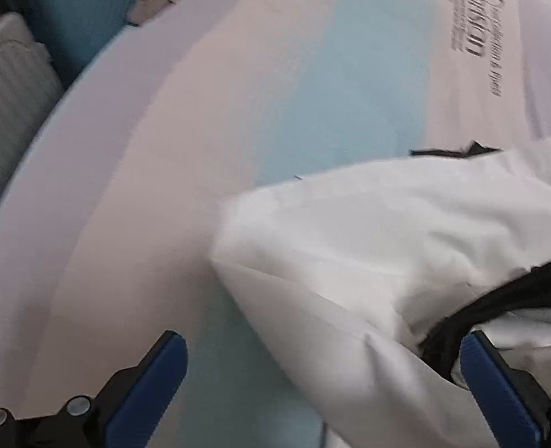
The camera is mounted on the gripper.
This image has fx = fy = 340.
<question>Find a bed and give the pixel.</question>
<answer>[186, 157]</answer>
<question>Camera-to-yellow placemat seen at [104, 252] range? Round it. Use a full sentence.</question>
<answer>I can't tell, because I don't see any yellow placemat.</answer>
<question>Camera-to-point [195, 53] range? Round it. Tell me briefly.</question>
<answer>Along the camera's viewing axis, point [195, 53] is 38 cm out.</answer>
<question>Find the distance between point [390, 87] and the camera. Round it. Use a full sentence.</question>
<answer>From the look of it, point [390, 87] is 35 cm from the camera.</answer>
